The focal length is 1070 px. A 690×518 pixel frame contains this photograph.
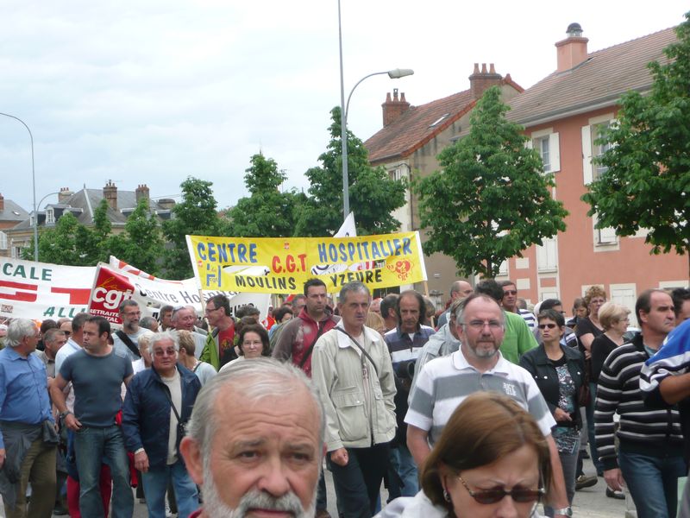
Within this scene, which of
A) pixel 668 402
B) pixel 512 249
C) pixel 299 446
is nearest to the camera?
pixel 299 446

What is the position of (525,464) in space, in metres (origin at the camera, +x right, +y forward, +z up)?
(0.53, 3.17, -0.61)

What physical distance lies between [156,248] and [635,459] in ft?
177

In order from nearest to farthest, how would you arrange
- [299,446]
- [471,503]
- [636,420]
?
[299,446], [471,503], [636,420]

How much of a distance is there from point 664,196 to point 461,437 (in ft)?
72.6

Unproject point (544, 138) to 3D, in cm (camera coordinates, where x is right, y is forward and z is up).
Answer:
(789, 4231, 475)

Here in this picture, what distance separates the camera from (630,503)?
8.30 meters

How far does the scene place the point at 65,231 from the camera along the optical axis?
64750 millimetres

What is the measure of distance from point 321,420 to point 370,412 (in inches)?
196

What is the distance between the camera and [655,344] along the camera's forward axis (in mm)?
6699

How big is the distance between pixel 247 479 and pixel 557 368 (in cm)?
635

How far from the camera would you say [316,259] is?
16.9m

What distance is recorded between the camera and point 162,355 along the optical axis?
8188 millimetres

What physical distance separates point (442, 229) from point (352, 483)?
25.9 meters

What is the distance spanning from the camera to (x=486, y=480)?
315 cm

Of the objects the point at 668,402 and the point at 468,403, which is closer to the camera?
the point at 468,403

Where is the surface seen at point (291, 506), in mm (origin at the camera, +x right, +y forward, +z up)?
(-123, 2479, -572)

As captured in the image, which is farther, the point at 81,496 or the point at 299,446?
the point at 81,496

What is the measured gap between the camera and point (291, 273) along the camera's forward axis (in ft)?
55.4

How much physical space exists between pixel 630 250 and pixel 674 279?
2210 millimetres

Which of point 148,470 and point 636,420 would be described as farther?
point 148,470

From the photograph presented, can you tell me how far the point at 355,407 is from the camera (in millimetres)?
7613

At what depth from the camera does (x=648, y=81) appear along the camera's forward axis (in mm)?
37719
